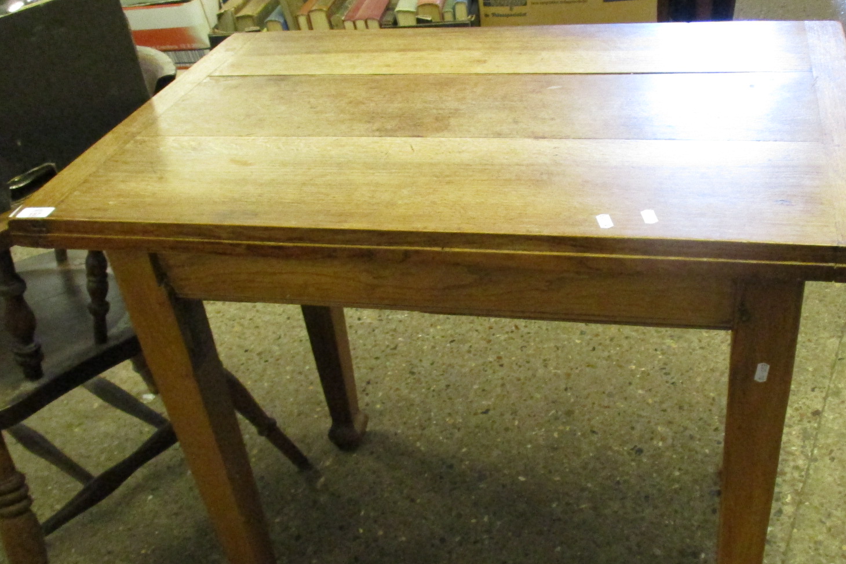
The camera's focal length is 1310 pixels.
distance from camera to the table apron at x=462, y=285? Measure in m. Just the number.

1.387

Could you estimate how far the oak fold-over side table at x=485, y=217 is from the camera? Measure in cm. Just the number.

132.9

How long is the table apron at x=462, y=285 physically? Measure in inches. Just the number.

23.9

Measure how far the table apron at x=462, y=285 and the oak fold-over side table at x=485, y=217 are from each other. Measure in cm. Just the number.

9.2

